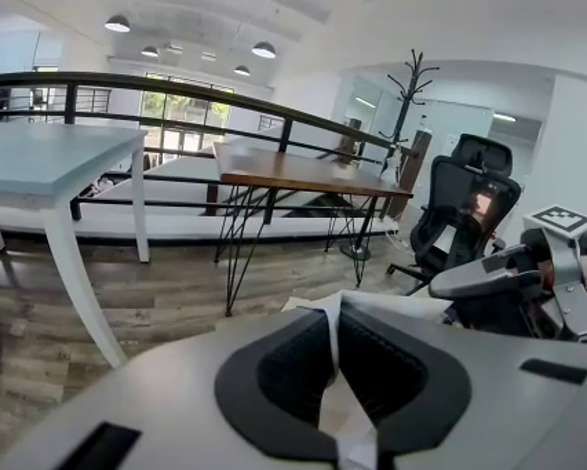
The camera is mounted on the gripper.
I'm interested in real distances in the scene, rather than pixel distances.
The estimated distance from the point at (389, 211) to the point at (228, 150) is 6.6ft.
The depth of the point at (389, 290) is 4.5ft.
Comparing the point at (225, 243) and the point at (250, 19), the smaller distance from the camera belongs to the point at (225, 243).
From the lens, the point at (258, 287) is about 4.0ft away.
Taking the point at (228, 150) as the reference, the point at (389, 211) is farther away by 4.7ft.
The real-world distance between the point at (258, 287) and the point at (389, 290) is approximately 2.9ft.
